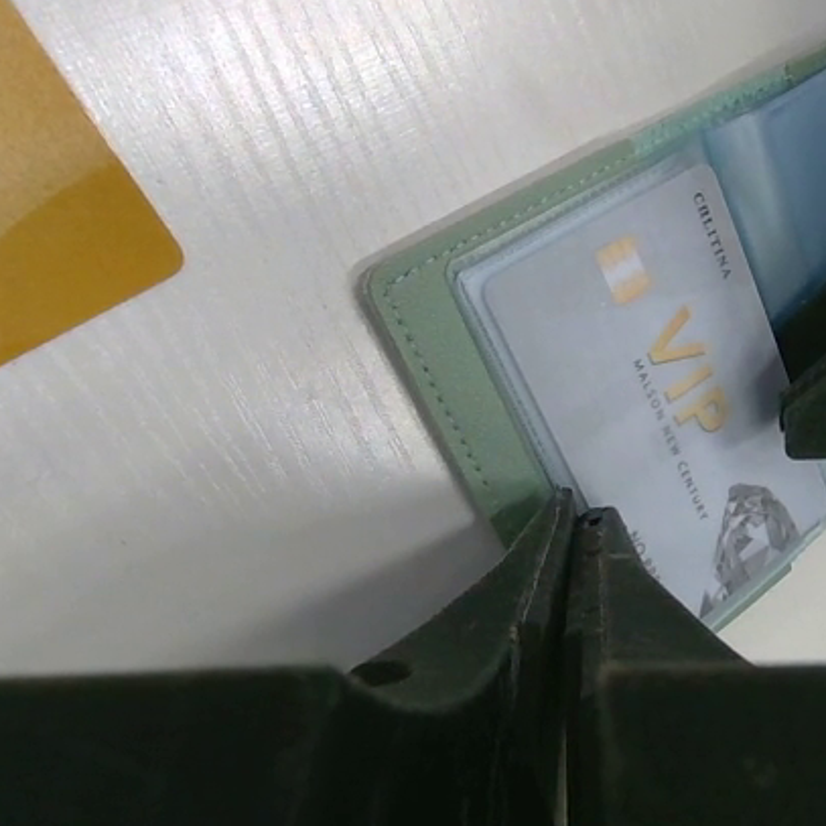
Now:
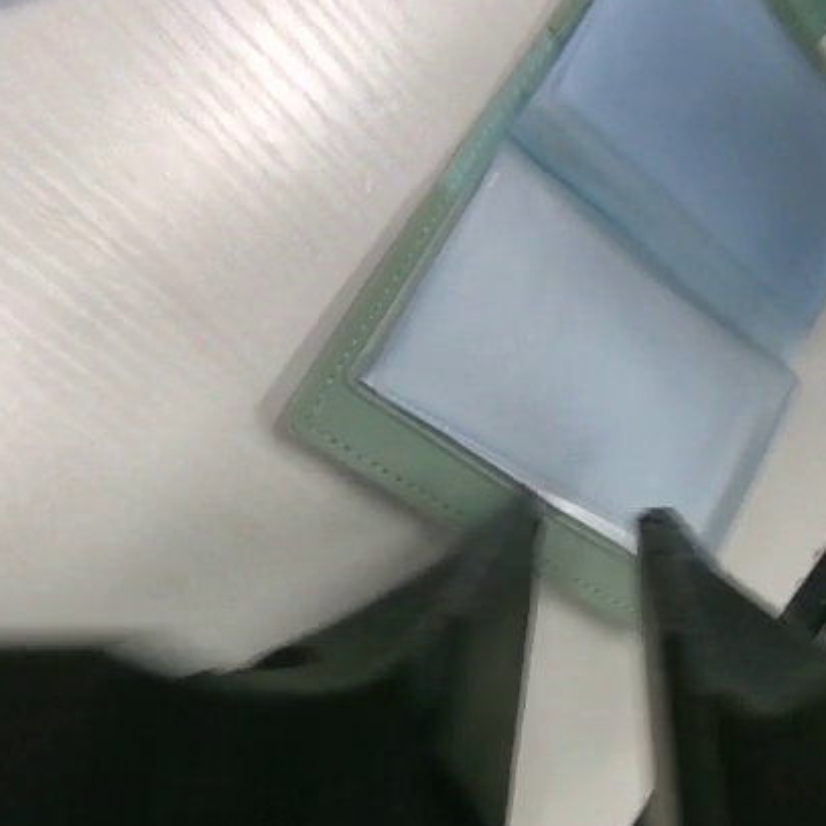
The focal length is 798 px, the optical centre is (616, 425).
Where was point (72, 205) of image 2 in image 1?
[550, 111]
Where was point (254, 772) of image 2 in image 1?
on the gripper
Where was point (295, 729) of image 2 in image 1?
on the gripper
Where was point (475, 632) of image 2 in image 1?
on the gripper
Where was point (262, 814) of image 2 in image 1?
on the gripper
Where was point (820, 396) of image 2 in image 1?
out of view
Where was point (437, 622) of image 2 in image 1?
on the gripper
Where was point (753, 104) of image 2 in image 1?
out of view
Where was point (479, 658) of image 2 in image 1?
on the gripper
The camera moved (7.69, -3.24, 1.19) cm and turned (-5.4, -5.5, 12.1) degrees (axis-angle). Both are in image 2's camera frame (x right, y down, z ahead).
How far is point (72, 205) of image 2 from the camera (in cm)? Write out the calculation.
Match in image 1: (550, 111)
Lens distortion: too large to triangulate
Depth ≈ 12.8 cm
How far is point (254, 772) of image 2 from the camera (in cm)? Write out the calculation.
Match in image 1: it moves with the camera, so can't triangulate
Depth ≈ 4.6 cm
